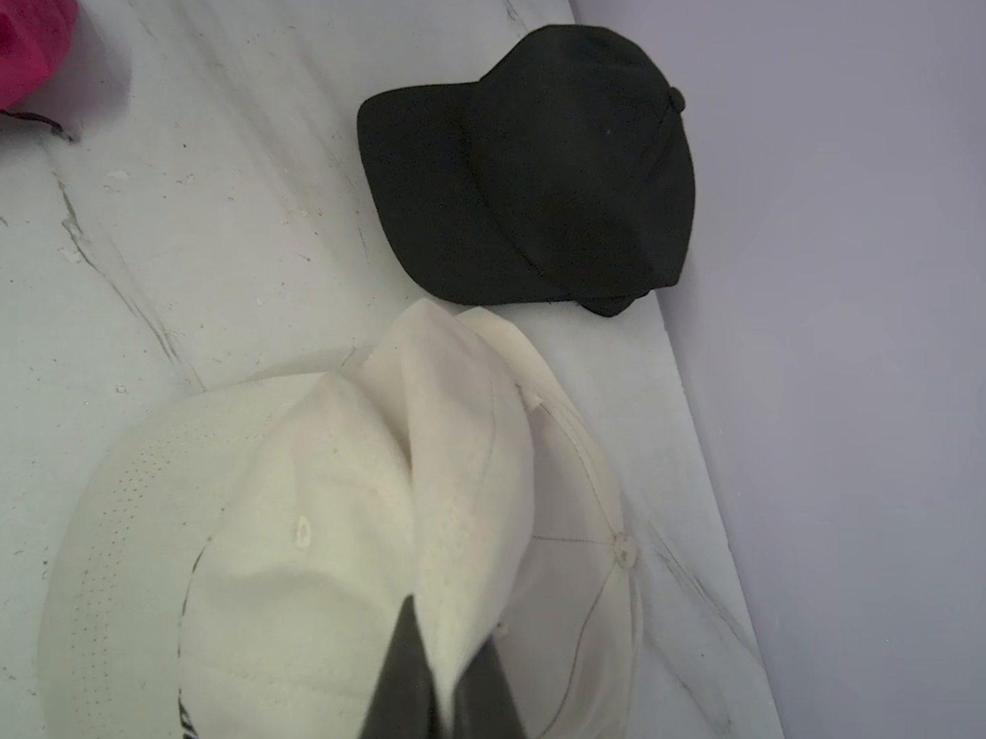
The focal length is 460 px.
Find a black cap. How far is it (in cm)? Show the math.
Pixel: (542, 168)
Edges: (390, 247), (683, 128)
Span in the image = √((683 − 390)² + (247 − 128)²) = 316 px
True span ≈ 20.7 cm
Depth = focal length × true span ÷ span in the image = 460 × 20.7 ÷ 316 = 30.1 cm
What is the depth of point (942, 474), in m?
0.276
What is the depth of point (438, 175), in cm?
32.3
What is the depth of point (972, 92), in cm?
26.4
